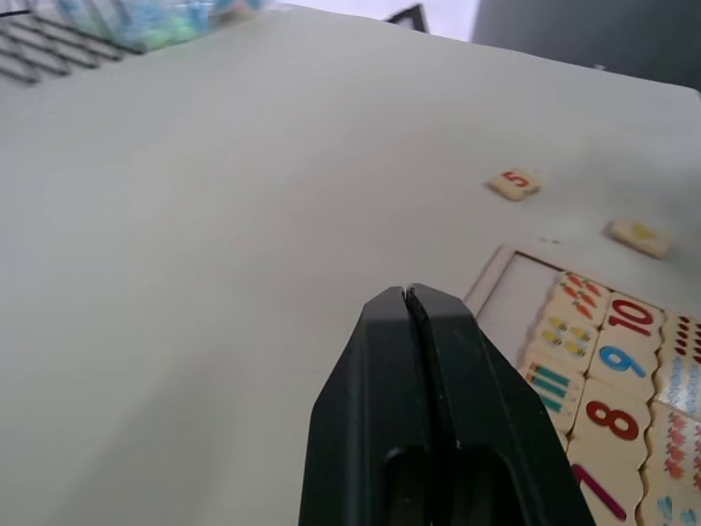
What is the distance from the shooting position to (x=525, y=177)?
0.35 meters

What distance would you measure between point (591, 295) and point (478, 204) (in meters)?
0.10

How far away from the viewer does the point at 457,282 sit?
0.26 metres

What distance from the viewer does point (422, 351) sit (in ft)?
0.25

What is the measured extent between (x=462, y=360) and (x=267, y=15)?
70.0 cm

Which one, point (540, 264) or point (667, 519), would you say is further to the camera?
point (540, 264)

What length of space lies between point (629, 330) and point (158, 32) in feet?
1.67

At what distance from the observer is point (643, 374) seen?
217 millimetres

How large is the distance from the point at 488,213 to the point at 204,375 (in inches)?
8.29

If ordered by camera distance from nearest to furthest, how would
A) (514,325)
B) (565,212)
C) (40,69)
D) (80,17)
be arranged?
(514,325), (565,212), (40,69), (80,17)

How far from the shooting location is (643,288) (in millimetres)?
274

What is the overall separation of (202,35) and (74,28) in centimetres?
13.5

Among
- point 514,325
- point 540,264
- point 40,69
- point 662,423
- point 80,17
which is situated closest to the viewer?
point 662,423

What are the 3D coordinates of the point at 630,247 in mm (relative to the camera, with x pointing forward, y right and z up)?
(305, 183, 10)

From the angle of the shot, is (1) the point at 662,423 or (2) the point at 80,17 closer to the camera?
(1) the point at 662,423

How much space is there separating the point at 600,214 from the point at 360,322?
0.31m

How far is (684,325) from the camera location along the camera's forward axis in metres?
0.24

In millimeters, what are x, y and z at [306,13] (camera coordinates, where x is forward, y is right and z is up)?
(688, -64, 364)

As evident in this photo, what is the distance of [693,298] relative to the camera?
0.892 ft

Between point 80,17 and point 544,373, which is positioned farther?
point 80,17

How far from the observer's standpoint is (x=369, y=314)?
81mm

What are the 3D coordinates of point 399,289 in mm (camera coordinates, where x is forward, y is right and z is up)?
(92, 9, -5)

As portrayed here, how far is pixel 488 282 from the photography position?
0.26 m
